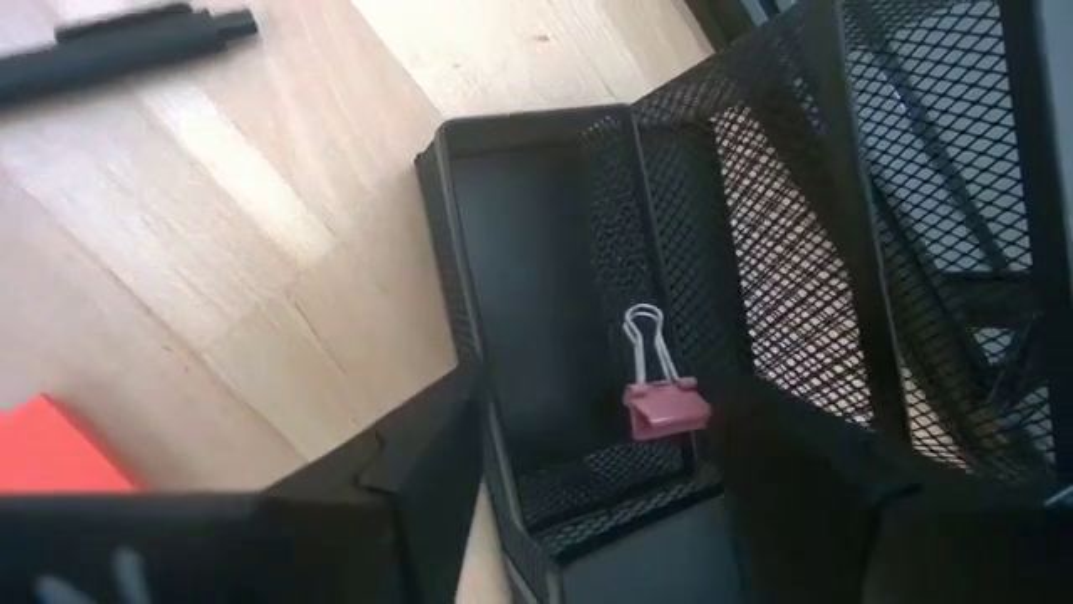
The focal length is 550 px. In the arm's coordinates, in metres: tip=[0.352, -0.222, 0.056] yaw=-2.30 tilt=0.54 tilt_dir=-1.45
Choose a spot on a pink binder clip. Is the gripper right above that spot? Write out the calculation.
Pink binder clip: pixel (664, 403)
Going straight down, the gripper lands at: (587, 392)
Offset right in the image ≈ 0.008 m
Offset up in the image ≈ 0.000 m
Image right, in the arm's axes = (cos(yaw), sin(yaw)) = (cos(-2.30), sin(-2.30)) = (-0.666, -0.746)
Image up, in the arm's axes = (-sin(yaw), cos(yaw)) = (0.746, -0.666)
Move = offset right × image right + offset up × image up = 0.008 × (-0.666, -0.746) + 0.000 × (0.746, -0.666) = (-0.005, -0.006) m
Target = tip + move = (0.352, -0.222) + (-0.005, -0.006) = (0.347, -0.228) m
Distance to move = √((-0.005)² + (-0.006)²) = 0.008 m
Lined up (within 0.02 m)? 0.008 < 0.02, so yes
